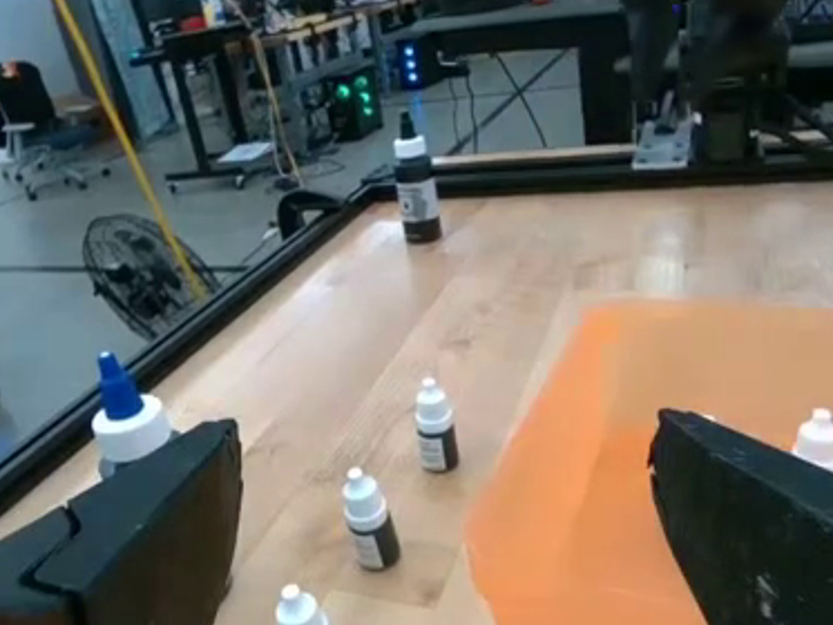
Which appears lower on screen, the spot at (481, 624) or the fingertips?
the spot at (481, 624)
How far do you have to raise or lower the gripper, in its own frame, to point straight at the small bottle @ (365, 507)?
down by 12.5 centimetres
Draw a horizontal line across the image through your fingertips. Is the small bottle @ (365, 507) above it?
nope
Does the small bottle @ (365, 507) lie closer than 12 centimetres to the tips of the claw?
nope
